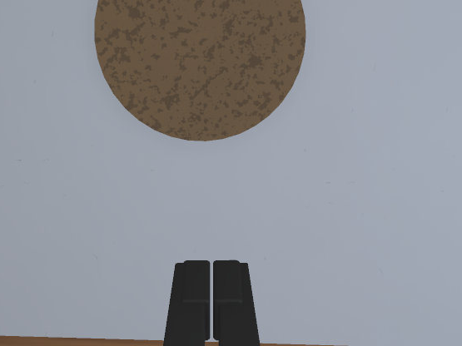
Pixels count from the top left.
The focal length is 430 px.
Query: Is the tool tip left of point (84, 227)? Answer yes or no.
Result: No.
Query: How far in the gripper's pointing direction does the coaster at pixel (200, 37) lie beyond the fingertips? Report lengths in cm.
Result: Approximately 10.5cm.
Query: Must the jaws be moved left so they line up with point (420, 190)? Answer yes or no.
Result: No.
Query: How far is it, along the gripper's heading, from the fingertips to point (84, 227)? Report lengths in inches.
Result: 3.0in or so.
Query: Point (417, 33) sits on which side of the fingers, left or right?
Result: Should be right.
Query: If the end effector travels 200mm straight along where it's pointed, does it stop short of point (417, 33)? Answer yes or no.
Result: No.
